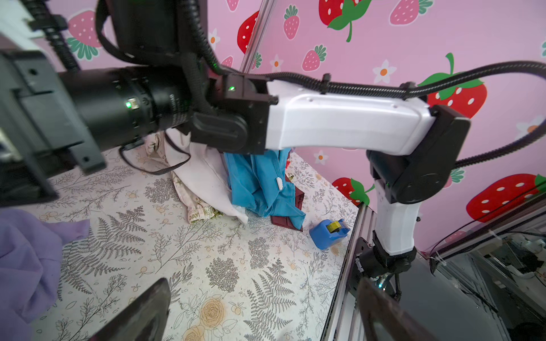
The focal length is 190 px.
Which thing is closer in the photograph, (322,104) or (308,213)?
(322,104)

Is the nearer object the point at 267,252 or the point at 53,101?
the point at 53,101

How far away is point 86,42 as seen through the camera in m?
0.405

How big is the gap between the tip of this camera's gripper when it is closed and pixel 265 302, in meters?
0.306

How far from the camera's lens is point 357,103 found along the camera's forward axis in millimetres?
181

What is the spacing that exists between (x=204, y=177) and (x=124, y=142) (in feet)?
0.905

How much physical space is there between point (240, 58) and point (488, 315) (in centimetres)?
123.4

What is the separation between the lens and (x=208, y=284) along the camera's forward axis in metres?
0.328

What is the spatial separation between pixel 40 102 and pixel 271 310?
383 millimetres

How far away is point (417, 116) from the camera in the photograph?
184 mm

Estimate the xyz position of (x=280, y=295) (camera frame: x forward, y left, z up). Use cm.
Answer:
(37.2, -2.7, -21.5)

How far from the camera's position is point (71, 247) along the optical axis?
0.930 ft

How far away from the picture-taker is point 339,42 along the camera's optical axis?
0.627 m

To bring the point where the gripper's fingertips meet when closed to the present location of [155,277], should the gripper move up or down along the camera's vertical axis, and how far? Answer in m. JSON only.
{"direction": "down", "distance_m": 0.099}

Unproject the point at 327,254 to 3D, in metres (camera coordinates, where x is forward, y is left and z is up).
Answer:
(0.493, -0.156, -0.187)

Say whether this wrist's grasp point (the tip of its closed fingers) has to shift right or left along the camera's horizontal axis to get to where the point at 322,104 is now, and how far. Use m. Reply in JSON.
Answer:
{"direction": "right", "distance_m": 0.051}

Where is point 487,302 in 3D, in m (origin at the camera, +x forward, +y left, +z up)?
(0.668, -0.777, -0.410)

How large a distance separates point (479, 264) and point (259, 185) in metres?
1.080

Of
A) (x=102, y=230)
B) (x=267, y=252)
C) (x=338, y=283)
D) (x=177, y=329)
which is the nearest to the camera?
(x=177, y=329)

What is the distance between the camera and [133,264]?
302 millimetres

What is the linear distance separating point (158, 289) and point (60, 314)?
0.284 metres

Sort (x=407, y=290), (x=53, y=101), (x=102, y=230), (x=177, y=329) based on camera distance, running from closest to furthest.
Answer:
(x=53, y=101) → (x=177, y=329) → (x=102, y=230) → (x=407, y=290)

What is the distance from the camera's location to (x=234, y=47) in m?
0.761

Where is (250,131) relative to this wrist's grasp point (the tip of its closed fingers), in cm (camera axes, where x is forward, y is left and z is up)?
(7.4, 1.3, 8.8)

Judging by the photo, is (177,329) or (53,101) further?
(177,329)

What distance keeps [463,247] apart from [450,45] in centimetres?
55.5

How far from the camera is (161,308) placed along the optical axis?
8.4 centimetres
